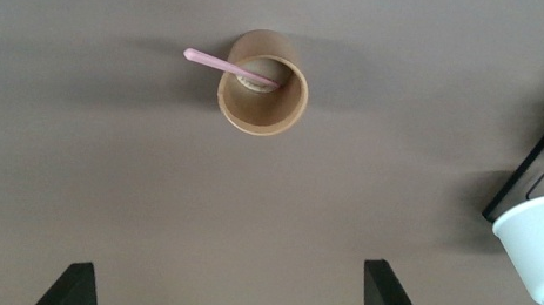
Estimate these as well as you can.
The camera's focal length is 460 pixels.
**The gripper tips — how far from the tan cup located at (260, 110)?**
about 32.6 cm

